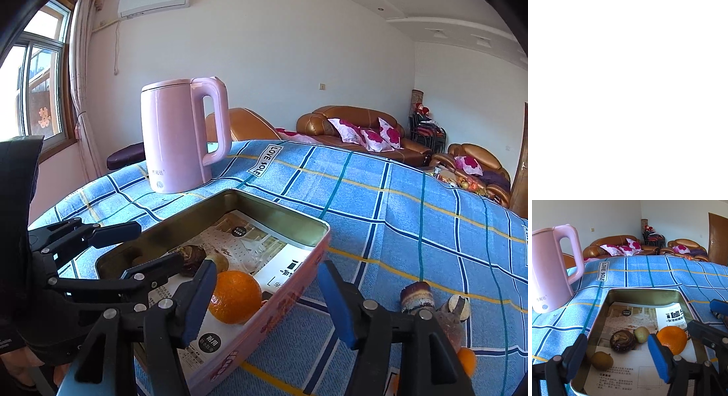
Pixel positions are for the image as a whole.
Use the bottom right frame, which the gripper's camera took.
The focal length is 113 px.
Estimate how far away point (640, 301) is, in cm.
24.1
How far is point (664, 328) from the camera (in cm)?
14.8
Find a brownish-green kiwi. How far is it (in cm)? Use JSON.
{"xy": [601, 360], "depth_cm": 13.3}
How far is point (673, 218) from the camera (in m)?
2.679
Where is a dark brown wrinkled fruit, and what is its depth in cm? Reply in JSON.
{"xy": [622, 339], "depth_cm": 15.3}
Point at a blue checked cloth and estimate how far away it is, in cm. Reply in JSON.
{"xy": [537, 337], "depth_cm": 18.5}
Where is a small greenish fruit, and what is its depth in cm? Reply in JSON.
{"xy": [641, 334], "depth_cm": 16.0}
